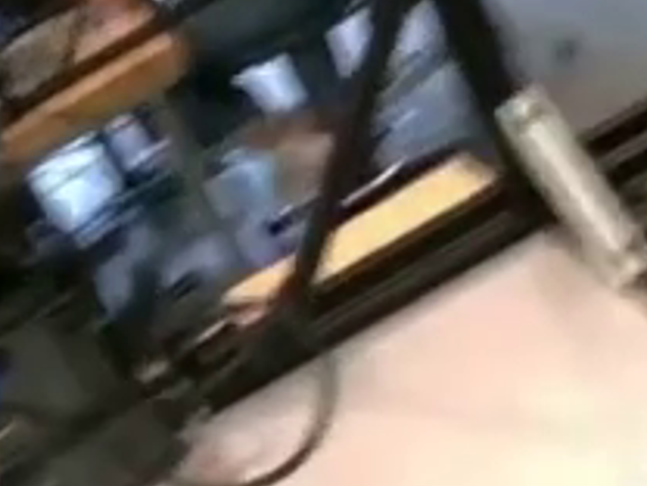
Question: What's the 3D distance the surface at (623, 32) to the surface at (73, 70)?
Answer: Approx. 182 centimetres.

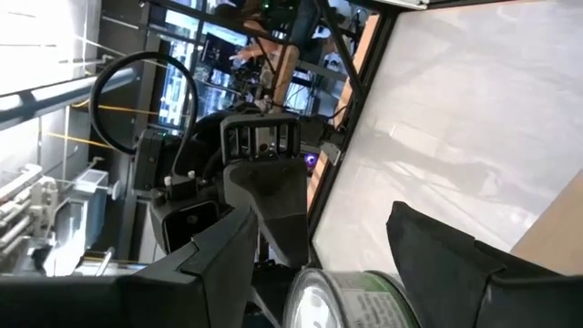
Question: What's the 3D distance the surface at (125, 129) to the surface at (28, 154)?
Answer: Approx. 124 centimetres.

